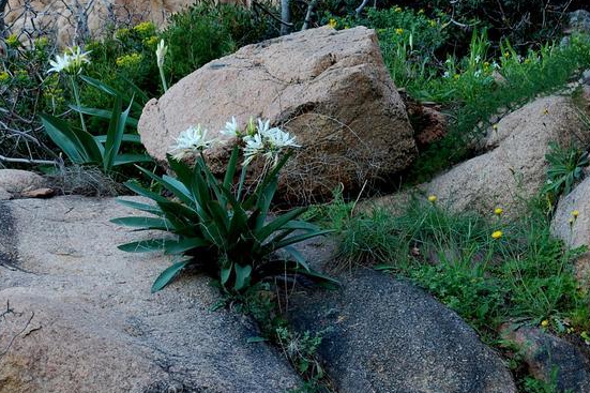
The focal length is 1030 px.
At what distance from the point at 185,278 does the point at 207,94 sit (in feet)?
4.63

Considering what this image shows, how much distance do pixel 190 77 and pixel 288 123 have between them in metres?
0.90

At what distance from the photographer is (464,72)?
7535 millimetres

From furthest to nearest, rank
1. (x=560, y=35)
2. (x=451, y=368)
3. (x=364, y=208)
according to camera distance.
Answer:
(x=560, y=35) → (x=364, y=208) → (x=451, y=368)

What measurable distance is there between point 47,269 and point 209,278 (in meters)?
0.83

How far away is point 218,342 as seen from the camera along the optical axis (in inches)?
193

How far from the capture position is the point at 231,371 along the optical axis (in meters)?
4.68

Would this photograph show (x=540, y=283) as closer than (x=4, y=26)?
Yes

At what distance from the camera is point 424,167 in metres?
6.43

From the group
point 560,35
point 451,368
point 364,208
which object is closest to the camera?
point 451,368

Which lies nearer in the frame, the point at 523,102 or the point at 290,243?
the point at 290,243

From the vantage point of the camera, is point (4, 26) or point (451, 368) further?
point (4, 26)

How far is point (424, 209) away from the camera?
5824 millimetres

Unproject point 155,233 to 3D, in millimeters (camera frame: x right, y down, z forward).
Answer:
(-762, 204, 5669)

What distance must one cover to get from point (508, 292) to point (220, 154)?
185 centimetres

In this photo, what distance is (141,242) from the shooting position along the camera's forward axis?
5.48m

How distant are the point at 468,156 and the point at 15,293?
3095mm

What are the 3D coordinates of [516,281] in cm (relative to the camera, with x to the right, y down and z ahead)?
(114, 43, 533)

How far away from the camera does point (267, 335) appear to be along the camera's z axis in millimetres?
5069

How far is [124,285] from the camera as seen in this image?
5.29 meters

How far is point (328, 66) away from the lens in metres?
6.16

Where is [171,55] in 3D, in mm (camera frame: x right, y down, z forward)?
(-1018, -1168, 8471)

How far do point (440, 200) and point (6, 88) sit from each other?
3537 mm
